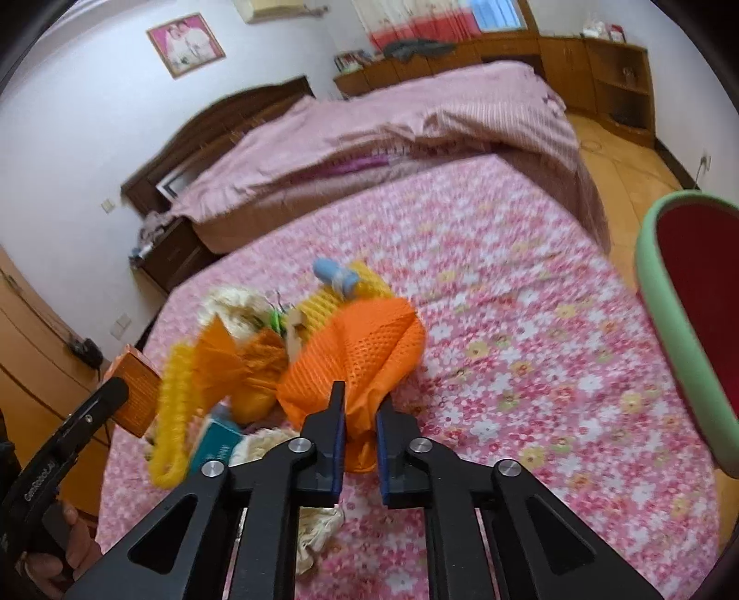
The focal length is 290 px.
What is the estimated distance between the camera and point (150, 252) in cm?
127.9

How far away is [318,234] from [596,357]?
0.292 meters

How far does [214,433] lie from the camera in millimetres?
118

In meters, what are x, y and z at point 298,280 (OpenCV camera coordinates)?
(-0.063, -0.034, 0.272)

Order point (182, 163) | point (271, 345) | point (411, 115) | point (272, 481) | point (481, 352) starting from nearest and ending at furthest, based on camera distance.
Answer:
point (272, 481), point (481, 352), point (271, 345), point (411, 115), point (182, 163)

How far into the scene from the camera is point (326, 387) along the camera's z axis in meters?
0.125

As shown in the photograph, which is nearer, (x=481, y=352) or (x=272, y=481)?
(x=272, y=481)

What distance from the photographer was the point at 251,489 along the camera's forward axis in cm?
6.3

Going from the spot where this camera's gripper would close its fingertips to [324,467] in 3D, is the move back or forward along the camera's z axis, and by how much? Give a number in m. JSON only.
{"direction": "back", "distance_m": 0.056}

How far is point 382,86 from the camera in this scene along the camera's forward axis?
91.50 inches

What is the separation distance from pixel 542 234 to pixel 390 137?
62.0cm

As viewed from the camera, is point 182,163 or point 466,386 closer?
point 466,386

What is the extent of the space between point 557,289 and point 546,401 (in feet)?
0.247

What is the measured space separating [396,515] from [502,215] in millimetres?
232

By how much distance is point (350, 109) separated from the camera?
1.424 m

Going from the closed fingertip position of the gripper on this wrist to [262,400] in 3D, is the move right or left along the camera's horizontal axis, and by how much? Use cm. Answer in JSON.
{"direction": "left", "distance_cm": 5.9}

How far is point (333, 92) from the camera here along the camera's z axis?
2.541 meters

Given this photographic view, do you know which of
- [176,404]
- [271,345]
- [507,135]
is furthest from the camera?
[507,135]

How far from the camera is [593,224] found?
46.4cm

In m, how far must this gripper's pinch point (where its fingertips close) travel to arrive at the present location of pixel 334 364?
0.020

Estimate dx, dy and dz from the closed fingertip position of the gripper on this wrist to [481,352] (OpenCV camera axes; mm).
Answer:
(65, -16, 21)

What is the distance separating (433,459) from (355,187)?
2.569 feet

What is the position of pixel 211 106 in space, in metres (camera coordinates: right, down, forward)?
(-1.185, -1.636, 1.540)

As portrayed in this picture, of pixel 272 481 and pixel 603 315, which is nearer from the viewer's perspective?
pixel 272 481

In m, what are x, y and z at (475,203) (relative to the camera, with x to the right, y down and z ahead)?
(0.106, -0.106, 0.240)

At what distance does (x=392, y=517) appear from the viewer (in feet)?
0.370

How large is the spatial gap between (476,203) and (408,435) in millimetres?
229
